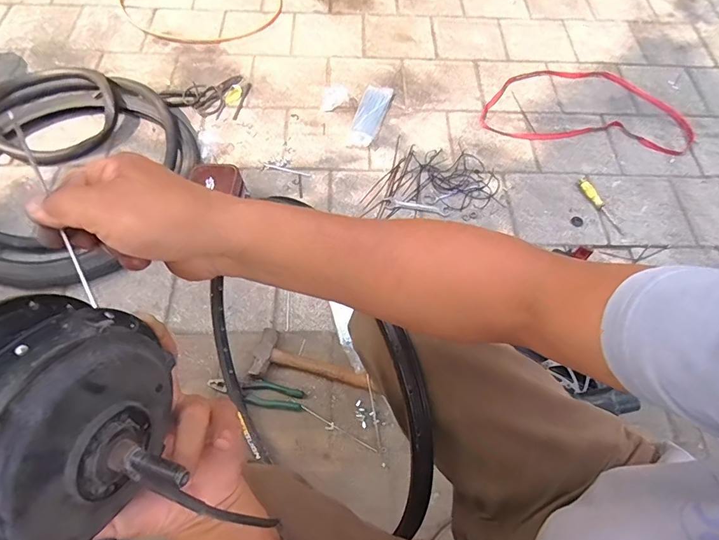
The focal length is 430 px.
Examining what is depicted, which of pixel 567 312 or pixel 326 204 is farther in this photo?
pixel 326 204

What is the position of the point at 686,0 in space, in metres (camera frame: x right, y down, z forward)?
(1.116, -0.919, 1.511)

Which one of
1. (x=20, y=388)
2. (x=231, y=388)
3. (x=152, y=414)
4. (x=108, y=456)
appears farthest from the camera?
(x=231, y=388)

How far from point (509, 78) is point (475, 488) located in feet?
4.218

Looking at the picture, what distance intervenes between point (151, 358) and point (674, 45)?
1908mm

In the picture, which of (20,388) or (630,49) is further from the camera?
(630,49)

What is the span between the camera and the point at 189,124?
4.154ft

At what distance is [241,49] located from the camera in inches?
56.09

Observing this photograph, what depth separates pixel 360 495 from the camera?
2.778 ft

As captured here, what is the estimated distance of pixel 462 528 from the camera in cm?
51.1

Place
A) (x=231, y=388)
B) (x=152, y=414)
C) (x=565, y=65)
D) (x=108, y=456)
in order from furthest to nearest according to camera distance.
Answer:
(x=565, y=65) → (x=231, y=388) → (x=152, y=414) → (x=108, y=456)

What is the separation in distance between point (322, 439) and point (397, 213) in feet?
1.951

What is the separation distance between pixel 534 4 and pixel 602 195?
0.787 m

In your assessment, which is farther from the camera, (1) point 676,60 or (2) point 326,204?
(1) point 676,60

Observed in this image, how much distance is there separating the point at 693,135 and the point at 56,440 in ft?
5.523

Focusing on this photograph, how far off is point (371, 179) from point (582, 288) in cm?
95.9

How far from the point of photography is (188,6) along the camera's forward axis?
154.9 centimetres

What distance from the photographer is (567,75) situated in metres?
1.423

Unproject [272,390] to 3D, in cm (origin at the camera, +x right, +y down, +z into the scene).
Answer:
(-18.5, 25.7, 91.5)

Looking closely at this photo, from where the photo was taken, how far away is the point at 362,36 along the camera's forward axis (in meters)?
1.446

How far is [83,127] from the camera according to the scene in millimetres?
1195

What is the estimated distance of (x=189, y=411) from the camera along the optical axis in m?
0.312

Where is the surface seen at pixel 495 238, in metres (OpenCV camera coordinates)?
(0.102, -0.023, 0.326)
